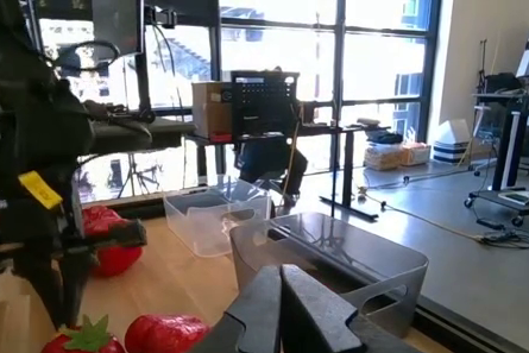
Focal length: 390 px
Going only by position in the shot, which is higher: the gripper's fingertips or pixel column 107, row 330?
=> the gripper's fingertips
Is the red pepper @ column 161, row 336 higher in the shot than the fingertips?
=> no
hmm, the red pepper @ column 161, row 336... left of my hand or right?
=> left
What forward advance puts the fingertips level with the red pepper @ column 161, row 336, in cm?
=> 15.5
